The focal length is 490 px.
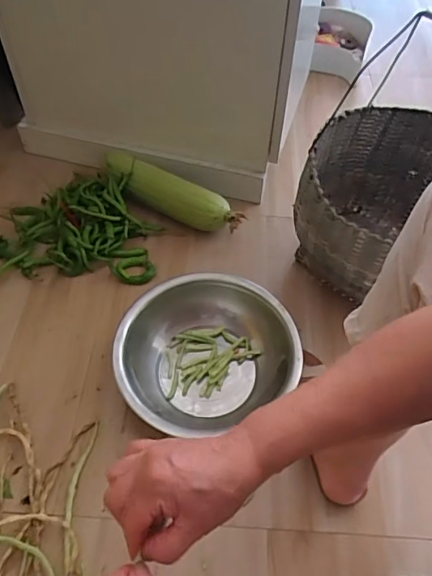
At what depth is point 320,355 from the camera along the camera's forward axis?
0.794 metres

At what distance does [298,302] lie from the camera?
876 mm

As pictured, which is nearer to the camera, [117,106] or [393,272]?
[393,272]

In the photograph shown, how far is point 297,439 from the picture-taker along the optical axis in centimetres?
36.2

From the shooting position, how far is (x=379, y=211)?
39.14 inches

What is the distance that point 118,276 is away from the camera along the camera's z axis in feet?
2.907

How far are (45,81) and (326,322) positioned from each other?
27.71 inches

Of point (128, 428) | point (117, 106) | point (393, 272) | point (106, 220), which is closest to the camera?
point (393, 272)

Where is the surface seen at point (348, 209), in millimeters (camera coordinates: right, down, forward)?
(274, -164, 1005)

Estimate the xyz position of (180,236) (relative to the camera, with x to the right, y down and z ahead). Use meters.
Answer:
(-0.071, -0.102, 0.962)

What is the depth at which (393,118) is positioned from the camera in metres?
0.879

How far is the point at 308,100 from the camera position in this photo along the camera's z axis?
1.238m

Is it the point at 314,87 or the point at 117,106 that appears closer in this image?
the point at 117,106

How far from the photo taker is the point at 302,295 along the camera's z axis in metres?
0.892

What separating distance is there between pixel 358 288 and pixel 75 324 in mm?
477

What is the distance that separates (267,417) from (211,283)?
0.450m

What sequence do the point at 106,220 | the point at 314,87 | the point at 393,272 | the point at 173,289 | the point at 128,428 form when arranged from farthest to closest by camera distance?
the point at 314,87 → the point at 106,220 → the point at 173,289 → the point at 128,428 → the point at 393,272

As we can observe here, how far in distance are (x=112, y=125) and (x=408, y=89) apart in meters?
0.864

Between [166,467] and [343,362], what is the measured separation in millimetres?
157

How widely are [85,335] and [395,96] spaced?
1127 millimetres

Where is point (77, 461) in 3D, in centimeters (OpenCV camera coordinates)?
(-19.8, 24.8, 70.5)

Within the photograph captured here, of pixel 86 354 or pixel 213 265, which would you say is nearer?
pixel 86 354

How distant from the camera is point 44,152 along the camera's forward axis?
42.79 inches
